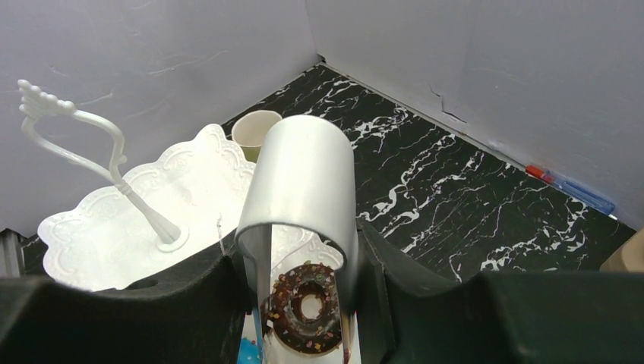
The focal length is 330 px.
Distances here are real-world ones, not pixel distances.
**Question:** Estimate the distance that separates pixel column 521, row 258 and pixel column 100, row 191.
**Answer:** They're about 47.2cm apart.

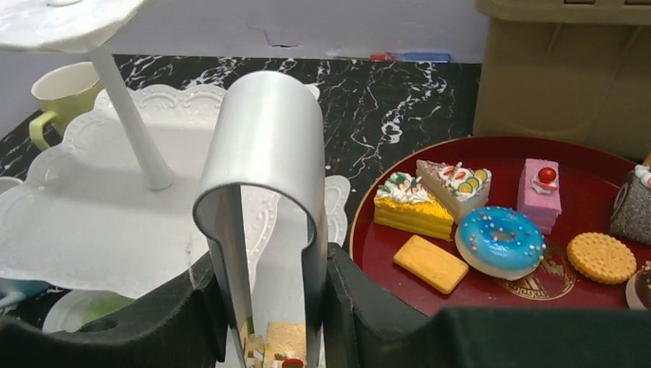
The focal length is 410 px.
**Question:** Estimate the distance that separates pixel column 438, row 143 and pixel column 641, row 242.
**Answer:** They're about 19.4cm apart.

